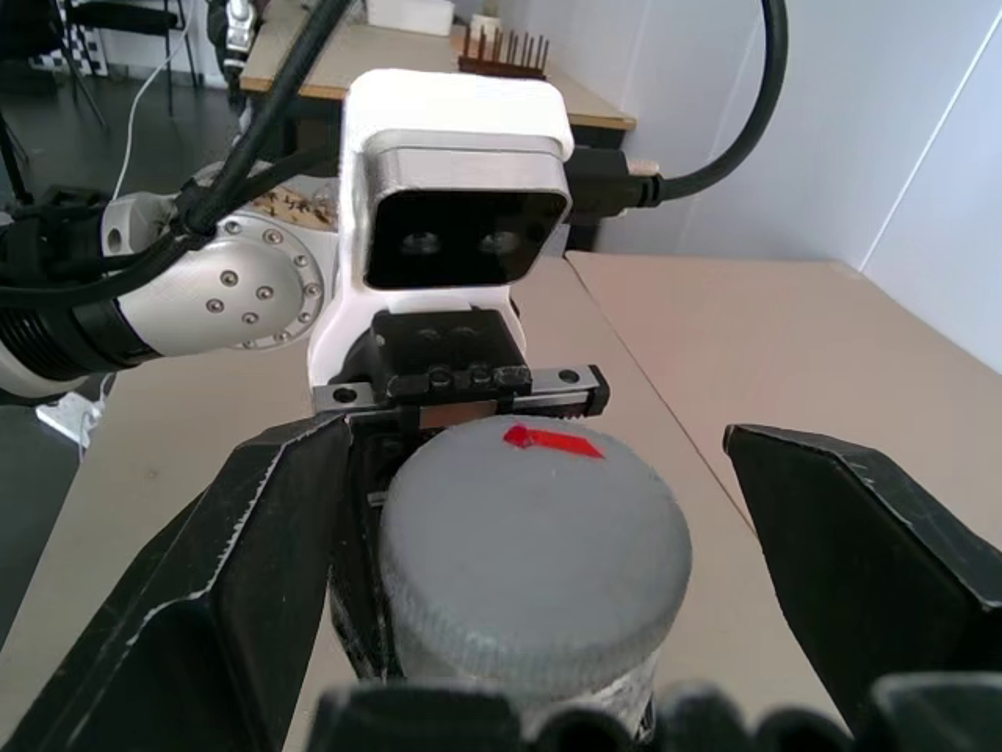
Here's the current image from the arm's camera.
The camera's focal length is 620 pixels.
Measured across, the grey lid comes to 2 in.
